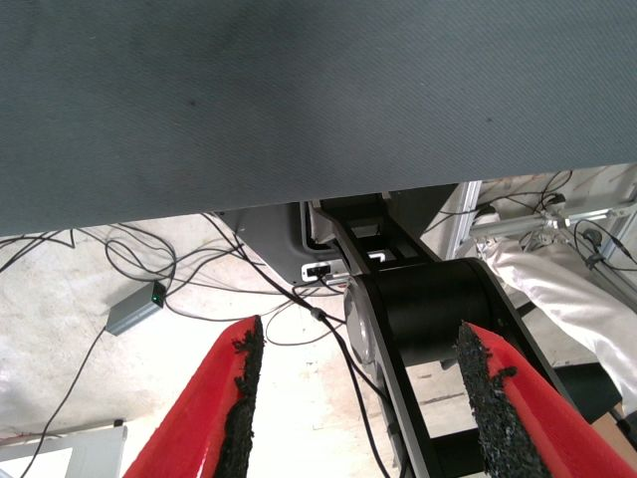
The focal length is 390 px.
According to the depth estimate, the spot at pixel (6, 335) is 1.337 m from the camera.
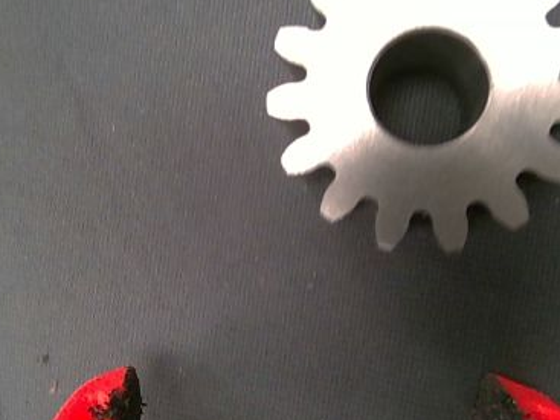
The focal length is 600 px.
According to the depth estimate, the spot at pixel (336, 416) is 0.105 m from the camera.
